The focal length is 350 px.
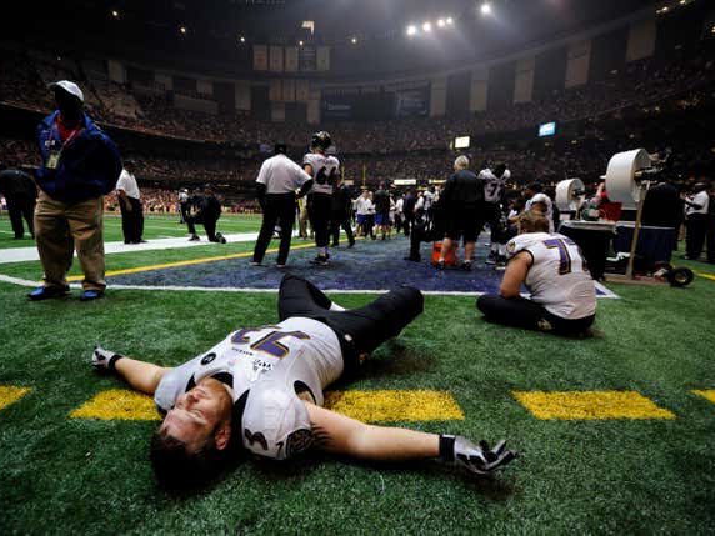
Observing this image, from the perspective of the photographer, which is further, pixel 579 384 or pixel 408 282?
pixel 408 282

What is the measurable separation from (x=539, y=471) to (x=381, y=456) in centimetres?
55

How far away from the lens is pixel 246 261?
217 inches

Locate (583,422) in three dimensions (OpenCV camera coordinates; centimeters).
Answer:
(97, 67, 152)

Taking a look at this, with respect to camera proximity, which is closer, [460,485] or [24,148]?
[460,485]

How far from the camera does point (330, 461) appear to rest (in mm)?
1266

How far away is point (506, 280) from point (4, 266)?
5.85m

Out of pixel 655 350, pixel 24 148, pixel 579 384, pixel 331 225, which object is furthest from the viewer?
pixel 24 148

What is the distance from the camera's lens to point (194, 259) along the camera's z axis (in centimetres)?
561

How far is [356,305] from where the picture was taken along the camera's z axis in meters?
3.22

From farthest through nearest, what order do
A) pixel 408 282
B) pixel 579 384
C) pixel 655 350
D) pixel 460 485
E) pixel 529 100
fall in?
pixel 529 100 → pixel 408 282 → pixel 655 350 → pixel 579 384 → pixel 460 485

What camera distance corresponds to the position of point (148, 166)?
109 ft

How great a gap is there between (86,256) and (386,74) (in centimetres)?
4491

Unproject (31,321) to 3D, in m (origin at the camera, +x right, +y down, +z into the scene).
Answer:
(-2.36, 0.39, 2.44)

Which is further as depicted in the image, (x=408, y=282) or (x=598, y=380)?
(x=408, y=282)

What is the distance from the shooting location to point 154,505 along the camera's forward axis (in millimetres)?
1035

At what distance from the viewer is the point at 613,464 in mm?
1267

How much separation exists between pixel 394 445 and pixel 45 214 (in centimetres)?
346

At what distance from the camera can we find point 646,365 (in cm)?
217

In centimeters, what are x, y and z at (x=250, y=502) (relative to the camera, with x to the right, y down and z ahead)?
(-33, 72, 106)

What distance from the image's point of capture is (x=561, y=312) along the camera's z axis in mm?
2593

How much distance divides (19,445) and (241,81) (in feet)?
162

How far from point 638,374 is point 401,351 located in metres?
1.34
